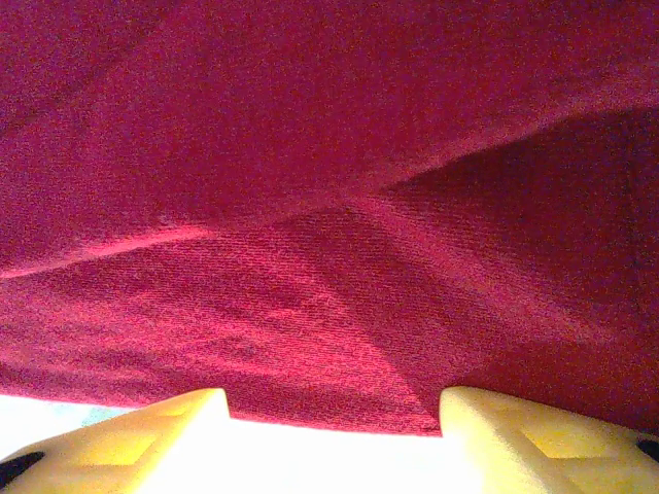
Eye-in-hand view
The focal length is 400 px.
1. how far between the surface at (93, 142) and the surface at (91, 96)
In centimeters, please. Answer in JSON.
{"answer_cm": 1.0}
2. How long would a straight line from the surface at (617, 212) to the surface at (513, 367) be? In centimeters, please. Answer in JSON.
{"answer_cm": 3.5}
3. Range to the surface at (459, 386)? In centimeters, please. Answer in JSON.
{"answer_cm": 8.8}
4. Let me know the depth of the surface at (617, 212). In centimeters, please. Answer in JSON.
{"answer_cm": 6.4}
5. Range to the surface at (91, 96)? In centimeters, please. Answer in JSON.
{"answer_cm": 8.4}
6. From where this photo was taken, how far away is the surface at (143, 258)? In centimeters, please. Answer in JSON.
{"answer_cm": 10.3}
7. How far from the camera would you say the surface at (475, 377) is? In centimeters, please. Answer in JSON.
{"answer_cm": 8.5}
